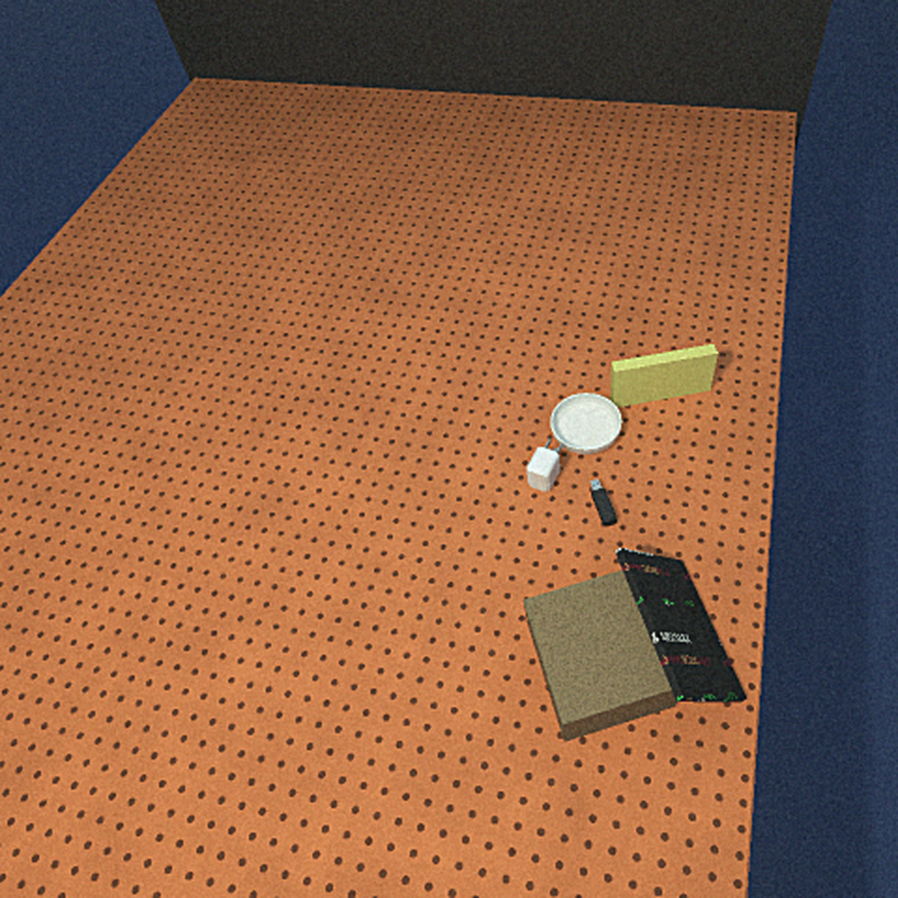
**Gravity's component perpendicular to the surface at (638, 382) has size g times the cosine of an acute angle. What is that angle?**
Approx. 90 deg.

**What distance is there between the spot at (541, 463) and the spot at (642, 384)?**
Approx. 5.4in.

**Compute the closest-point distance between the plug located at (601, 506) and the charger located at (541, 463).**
Approx. 1.3in.

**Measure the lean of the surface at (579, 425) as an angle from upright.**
Approx. 90 deg.

